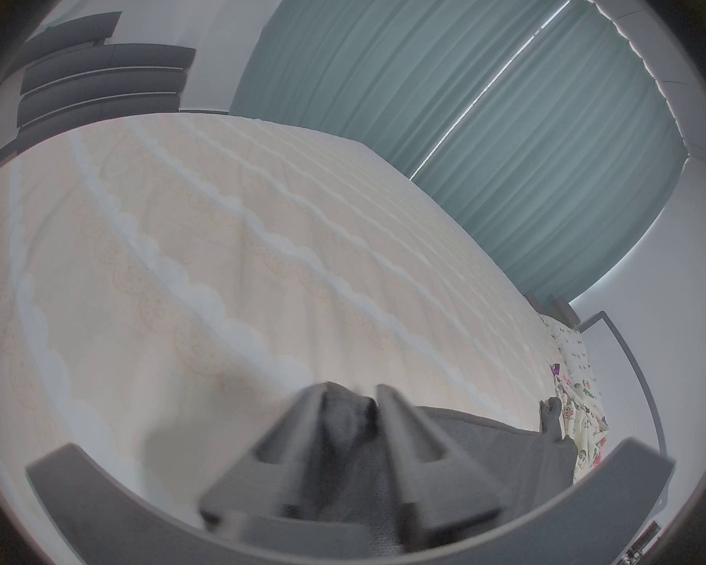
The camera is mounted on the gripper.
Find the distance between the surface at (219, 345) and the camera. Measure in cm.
Around 8.3cm.
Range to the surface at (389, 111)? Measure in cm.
Around 107.8cm.
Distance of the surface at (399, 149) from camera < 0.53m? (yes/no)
No.
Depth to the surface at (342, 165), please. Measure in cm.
Around 40.6cm.
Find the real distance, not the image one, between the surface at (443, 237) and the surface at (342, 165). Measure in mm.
Around 311mm.
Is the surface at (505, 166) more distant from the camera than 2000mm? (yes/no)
No.
